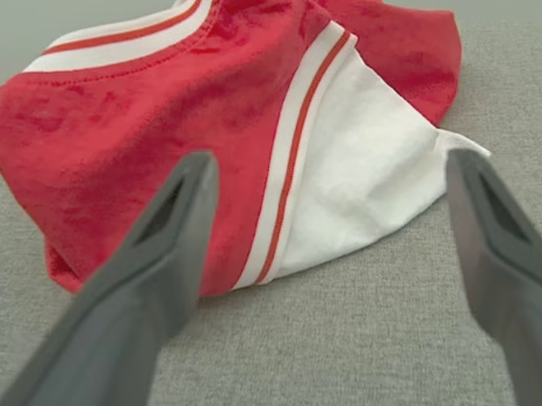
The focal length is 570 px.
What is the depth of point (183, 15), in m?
0.235
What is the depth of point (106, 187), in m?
0.207
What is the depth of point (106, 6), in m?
0.843
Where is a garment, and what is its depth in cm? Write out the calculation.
Pixel: (291, 75)
Edge pixels: (177, 0), (312, 265)
Size in the image = sqrt((312 - 177)^2 + (265 - 0)^2) = 297 px
Actual size ≈ 12.5 cm
Depth = focal length * actual size / size in the image = 570 * 12.5 / 297 = 24.0 cm
